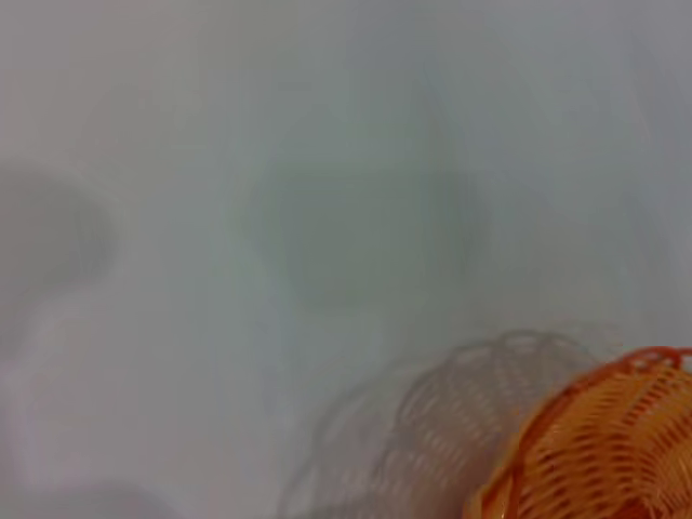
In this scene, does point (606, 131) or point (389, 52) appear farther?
point (606, 131)

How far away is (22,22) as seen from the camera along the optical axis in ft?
0.615

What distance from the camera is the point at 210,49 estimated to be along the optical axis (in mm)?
222

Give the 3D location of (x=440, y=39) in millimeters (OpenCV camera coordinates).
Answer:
(45, -99, 295)

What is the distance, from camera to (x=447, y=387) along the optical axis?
24.4 cm

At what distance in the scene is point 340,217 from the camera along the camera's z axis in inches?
9.25

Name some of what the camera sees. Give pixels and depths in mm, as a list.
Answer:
- yellow basket [600,443]: 245 mm

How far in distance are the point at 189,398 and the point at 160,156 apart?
0.073m

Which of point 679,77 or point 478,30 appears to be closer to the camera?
point 478,30

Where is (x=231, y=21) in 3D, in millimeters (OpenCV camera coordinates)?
(-37, -84, 230)

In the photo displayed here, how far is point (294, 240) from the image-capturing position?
0.727ft

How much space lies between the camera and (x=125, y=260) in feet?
0.614

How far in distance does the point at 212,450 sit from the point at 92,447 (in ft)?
0.108

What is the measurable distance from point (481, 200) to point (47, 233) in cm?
17.6

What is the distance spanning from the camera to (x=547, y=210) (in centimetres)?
30.8

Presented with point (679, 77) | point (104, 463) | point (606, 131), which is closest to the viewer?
point (104, 463)

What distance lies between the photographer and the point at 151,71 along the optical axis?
20.7 cm

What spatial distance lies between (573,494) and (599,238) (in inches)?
5.48
